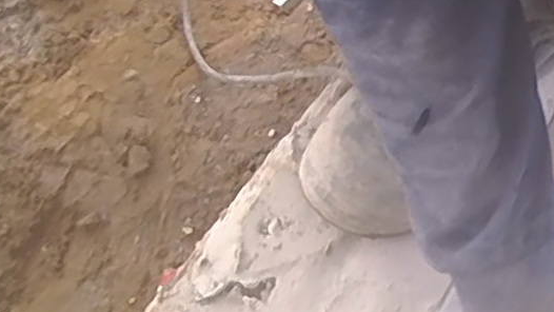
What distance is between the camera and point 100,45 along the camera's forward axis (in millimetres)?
657

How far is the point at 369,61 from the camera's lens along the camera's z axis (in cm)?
29.5

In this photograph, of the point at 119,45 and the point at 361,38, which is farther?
the point at 119,45

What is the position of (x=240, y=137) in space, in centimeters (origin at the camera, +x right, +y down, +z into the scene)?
(-3.2, -1.9, 60.3)

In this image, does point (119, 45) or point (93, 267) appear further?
point (119, 45)

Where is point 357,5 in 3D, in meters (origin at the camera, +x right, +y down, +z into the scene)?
(0.036, -0.067, 0.280)

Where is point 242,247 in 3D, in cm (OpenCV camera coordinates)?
(-2.2, 6.0, 45.6)

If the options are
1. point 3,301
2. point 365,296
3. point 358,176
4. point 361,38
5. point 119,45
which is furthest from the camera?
point 119,45

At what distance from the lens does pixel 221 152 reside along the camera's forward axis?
0.596 m

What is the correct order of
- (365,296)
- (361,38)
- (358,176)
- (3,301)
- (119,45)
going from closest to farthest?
1. (361,38)
2. (358,176)
3. (365,296)
4. (3,301)
5. (119,45)

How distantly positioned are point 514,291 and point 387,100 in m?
0.109

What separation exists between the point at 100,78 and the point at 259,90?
0.513ft

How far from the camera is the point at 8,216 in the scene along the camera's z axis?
1.939 feet

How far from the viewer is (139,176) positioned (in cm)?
59.8

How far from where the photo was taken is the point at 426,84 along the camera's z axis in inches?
11.20

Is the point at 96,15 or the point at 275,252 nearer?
the point at 275,252

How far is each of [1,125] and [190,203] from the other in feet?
0.613

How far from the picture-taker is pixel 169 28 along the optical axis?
0.664 m

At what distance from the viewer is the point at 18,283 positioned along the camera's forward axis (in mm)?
584

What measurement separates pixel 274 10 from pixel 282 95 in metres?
0.111

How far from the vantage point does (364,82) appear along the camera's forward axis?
305 mm

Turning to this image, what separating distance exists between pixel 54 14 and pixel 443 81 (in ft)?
1.637

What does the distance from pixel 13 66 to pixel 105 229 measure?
196mm
